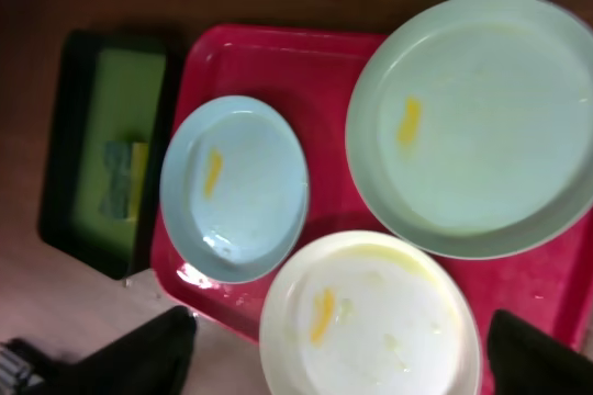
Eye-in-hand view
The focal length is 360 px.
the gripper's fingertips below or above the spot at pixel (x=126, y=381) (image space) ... Above.
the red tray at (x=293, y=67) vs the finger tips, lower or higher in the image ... Higher.
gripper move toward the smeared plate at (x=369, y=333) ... 0.03 m right, 0.16 m down, 0.16 m forward.
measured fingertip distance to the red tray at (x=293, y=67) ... 0.31 m.
